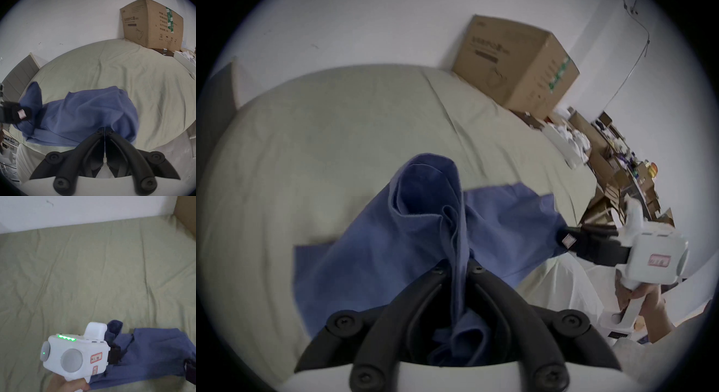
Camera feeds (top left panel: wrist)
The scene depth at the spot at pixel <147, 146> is 11.0 cm.
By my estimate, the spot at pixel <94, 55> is 45.0 cm from the camera.
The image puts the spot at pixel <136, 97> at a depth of 18.8 cm.
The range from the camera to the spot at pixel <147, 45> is 40.3 cm.
